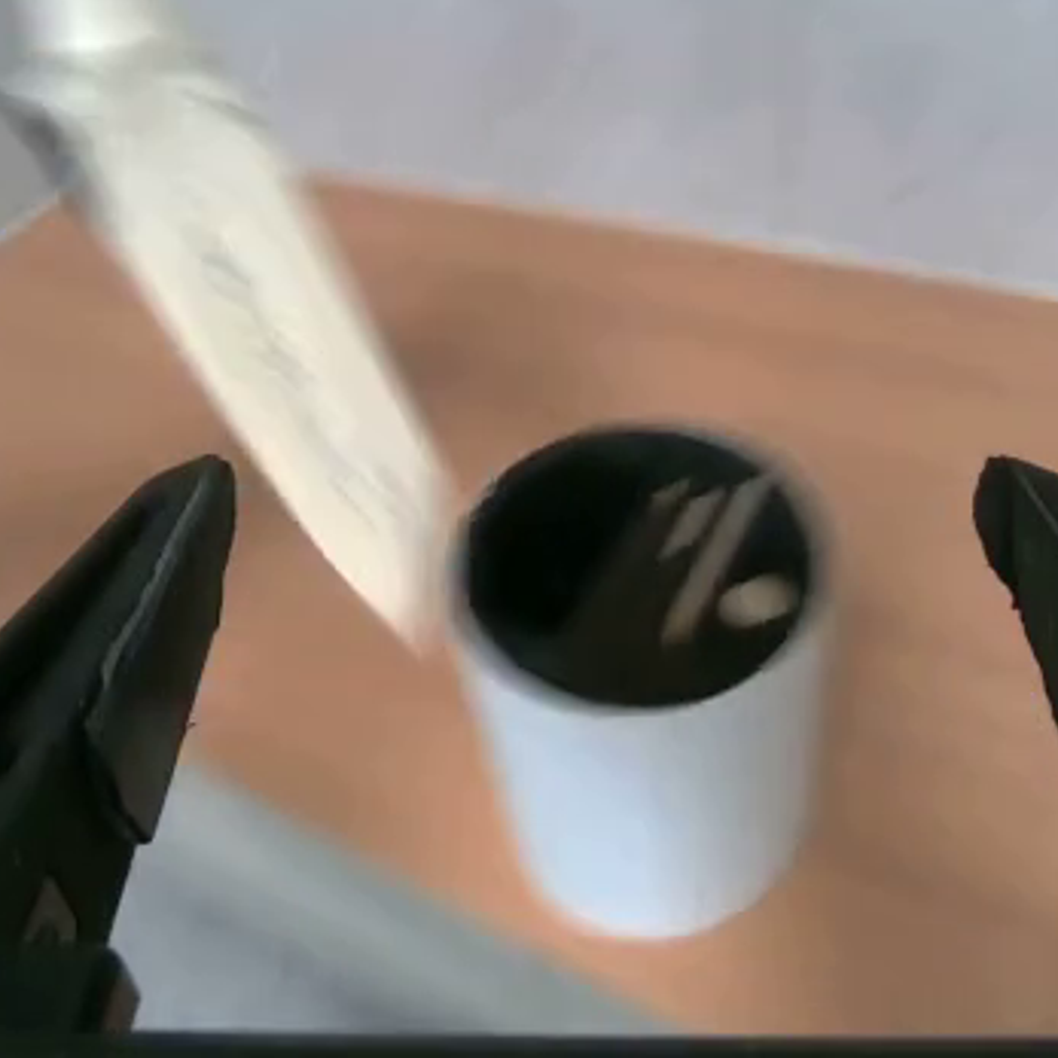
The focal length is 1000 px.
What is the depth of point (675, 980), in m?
0.469
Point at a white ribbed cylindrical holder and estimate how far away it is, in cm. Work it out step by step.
Position in the image: (654, 757)
Endpoints: (471, 692), (821, 674)
Span in pixels = √((821 − 471)² + (692 − 674)²) = 350 px
Real span ≈ 12.8 cm
Depth = focal length × real span ÷ span in pixels = 1000 × 12.8 ÷ 350 = 36.6 cm
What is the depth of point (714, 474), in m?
0.420
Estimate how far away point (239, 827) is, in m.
0.567
